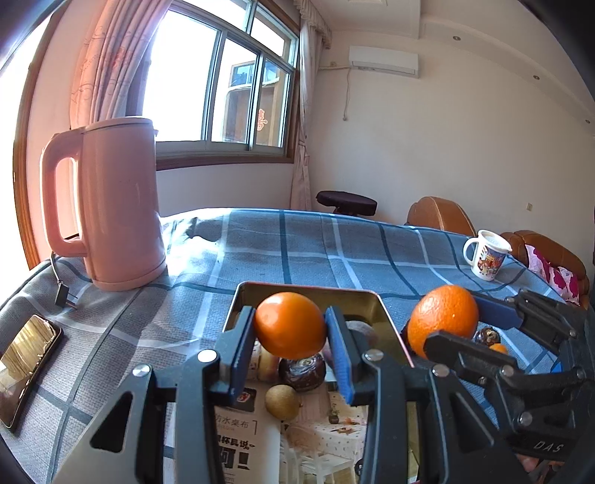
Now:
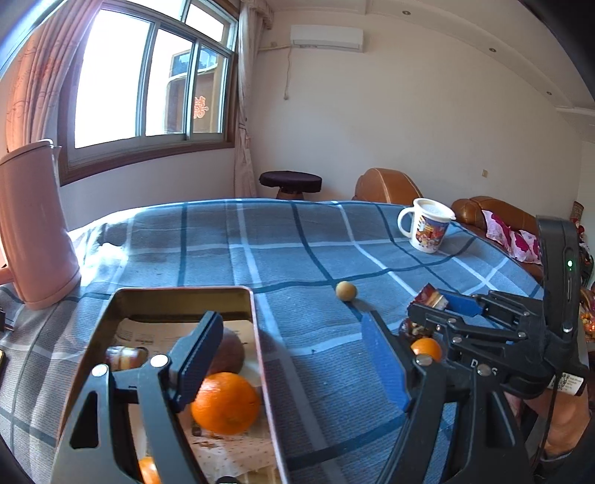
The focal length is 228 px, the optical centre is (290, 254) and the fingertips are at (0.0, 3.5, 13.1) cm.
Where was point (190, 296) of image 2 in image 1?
[321, 295]
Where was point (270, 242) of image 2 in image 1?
[362, 257]
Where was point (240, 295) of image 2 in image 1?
[362, 299]
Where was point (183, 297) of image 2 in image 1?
[312, 296]
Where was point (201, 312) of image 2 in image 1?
[324, 312]
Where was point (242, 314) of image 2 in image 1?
[359, 316]
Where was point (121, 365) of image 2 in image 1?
[261, 361]
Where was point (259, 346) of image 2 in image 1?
[402, 343]
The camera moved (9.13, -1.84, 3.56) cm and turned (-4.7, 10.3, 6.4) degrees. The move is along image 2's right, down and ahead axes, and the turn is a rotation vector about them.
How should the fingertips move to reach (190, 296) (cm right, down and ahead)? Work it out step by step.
In image 1: (321, 295)
Lens distortion: too large to triangulate
Depth by eye ≈ 20.9 cm
Right of the camera ≈ -10.0 cm
Down from the camera ≈ 4.1 cm
Offset = (right, down, depth) - fingertips = (-10.0, 4.1, 20.9) - (0.0, 3.5, 13.1) = (-10.0, 0.6, 7.8) cm
Between the fingers? no
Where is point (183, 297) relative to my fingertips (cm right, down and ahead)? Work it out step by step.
In image 1: (312, 296)
Lens distortion: too large to triangulate
Depth by eye ≈ 20.7 cm
Right of the camera ≈ -10.8 cm
Down from the camera ≈ 4.3 cm
Offset = (right, down, depth) - fingertips = (-10.8, 4.3, 20.7) - (0.0, 3.5, 13.1) = (-10.8, 0.8, 7.6) cm
Between the fingers? no
